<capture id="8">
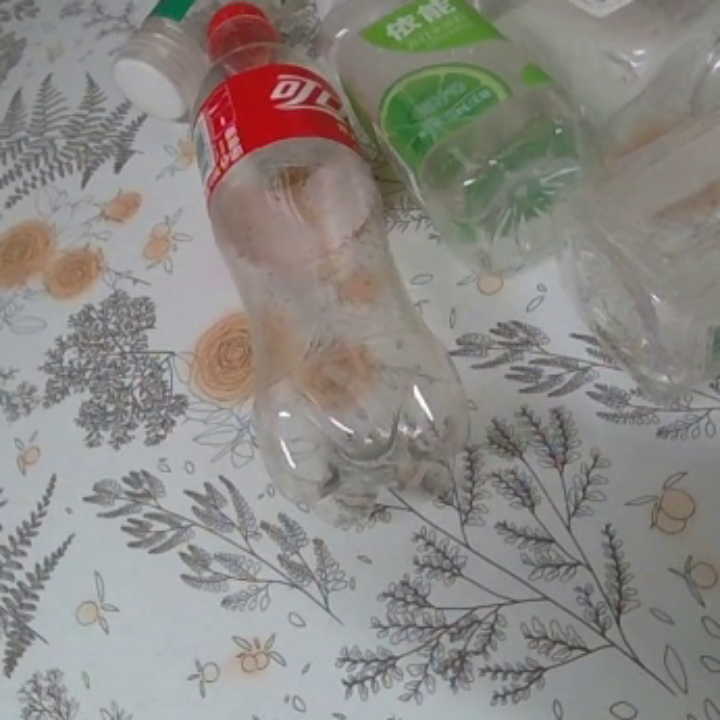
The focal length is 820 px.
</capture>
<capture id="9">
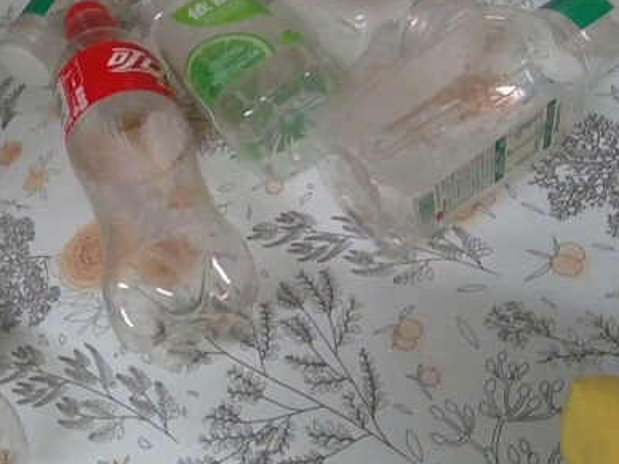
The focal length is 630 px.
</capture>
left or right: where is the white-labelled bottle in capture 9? Right.
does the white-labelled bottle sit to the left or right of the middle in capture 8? Right.
